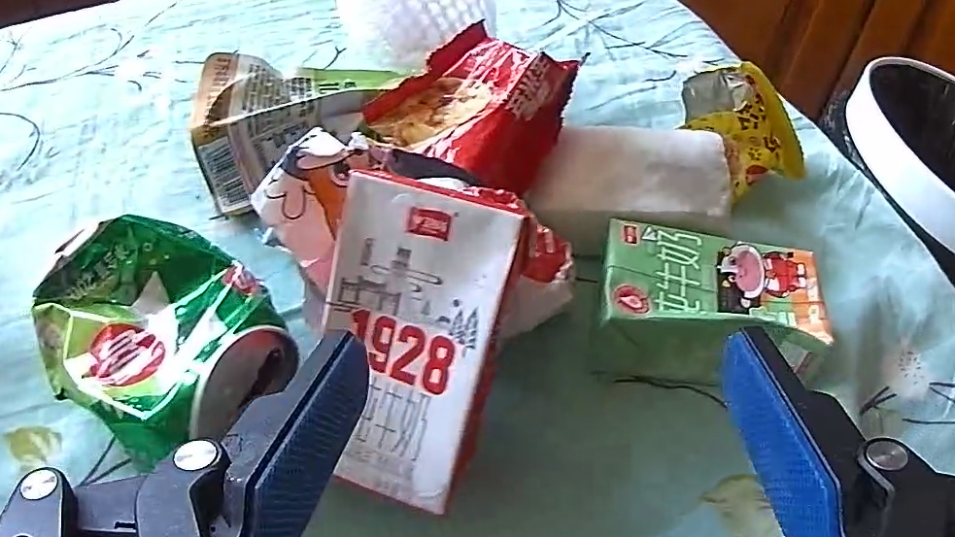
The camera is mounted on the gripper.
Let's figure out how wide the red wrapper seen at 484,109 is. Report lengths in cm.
6.0

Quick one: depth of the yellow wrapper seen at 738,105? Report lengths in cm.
25.4

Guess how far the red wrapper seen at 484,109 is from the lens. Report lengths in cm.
20.6

